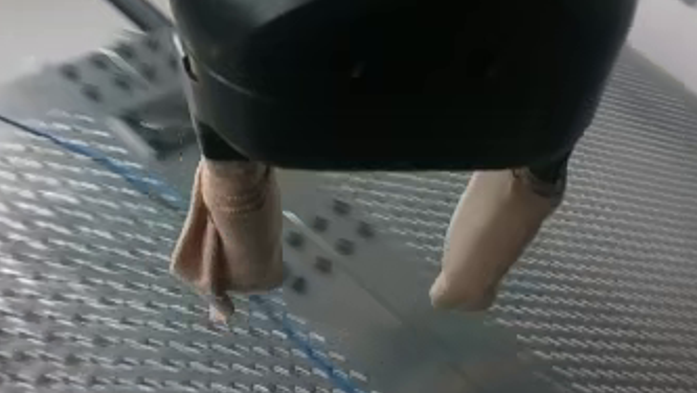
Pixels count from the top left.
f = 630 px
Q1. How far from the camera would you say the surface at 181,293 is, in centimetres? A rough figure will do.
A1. 43

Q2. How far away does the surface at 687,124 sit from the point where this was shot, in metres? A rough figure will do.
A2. 0.91

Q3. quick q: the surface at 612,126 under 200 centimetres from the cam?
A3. Yes.

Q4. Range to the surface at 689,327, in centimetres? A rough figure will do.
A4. 62

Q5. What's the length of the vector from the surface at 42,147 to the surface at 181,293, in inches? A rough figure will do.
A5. 6

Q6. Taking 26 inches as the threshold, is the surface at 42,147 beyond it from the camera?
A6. No.

